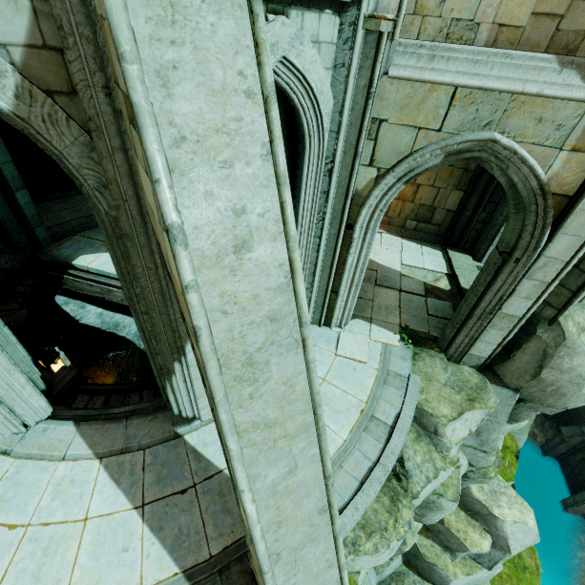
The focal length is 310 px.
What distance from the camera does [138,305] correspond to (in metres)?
4.12

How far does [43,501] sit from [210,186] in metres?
6.26

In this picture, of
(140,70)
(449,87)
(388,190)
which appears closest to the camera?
(140,70)

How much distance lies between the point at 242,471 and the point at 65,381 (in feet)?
21.4

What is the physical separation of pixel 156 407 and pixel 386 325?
6.10 meters

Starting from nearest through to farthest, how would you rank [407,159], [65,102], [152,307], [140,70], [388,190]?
[140,70], [65,102], [152,307], [407,159], [388,190]

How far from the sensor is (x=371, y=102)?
4.89 metres

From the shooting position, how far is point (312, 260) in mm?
6972

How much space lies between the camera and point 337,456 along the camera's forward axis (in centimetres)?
586

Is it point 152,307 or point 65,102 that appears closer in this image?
point 65,102

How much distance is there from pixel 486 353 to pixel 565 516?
68.4ft

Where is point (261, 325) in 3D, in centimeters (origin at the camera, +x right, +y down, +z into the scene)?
(-22, 23, 209)

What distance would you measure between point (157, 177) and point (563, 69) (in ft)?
19.3

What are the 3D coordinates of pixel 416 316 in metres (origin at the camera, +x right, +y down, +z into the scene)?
(3.60, 0.70, 8.93)

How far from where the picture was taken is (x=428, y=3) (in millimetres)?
4515

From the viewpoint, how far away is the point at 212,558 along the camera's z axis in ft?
15.1

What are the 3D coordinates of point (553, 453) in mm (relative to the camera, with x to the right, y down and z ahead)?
(17898, 11094, 21215)

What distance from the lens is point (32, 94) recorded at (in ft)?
8.21

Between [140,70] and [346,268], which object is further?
[346,268]

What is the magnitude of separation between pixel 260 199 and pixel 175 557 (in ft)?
18.1

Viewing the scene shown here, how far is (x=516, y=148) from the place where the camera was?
480cm

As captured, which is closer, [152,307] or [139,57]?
[139,57]

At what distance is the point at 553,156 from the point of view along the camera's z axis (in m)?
4.85
